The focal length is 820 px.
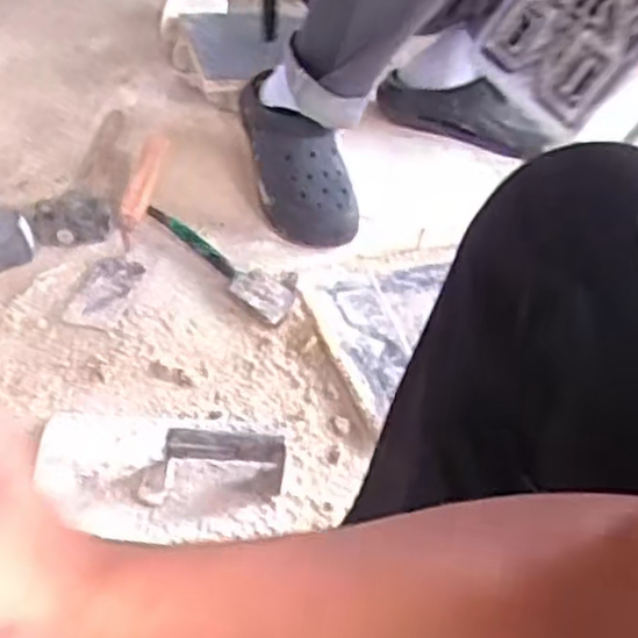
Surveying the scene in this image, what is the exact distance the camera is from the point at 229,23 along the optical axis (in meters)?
1.157

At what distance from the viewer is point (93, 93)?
1.184 metres

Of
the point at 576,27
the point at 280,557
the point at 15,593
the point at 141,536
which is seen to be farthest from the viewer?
the point at 576,27

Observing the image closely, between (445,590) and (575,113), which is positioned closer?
(445,590)

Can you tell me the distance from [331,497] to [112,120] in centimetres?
59.8

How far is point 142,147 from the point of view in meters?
1.047

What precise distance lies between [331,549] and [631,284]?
221mm

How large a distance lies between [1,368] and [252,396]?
262 mm

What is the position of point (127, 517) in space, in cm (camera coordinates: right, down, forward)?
(-16.8, 17.4, 71.9)

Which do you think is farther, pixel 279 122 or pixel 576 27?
pixel 279 122

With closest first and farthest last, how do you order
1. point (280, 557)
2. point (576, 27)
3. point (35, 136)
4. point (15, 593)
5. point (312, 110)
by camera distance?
point (15, 593)
point (280, 557)
point (576, 27)
point (312, 110)
point (35, 136)

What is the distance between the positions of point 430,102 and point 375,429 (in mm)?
561

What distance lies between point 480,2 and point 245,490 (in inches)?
30.90

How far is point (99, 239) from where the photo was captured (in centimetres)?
95.5

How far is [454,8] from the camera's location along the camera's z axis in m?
1.176

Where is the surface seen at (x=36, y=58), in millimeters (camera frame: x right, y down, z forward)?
(-429, -396, 1193)

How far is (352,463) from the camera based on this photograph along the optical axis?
0.812m

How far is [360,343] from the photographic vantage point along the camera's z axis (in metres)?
0.911

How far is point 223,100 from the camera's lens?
3.722 ft

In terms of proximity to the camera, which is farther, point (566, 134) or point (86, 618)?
point (566, 134)

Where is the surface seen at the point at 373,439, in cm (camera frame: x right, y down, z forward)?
(5.2, 11.9, 83.7)

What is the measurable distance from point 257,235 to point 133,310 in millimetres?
194

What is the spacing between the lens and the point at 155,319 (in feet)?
2.960
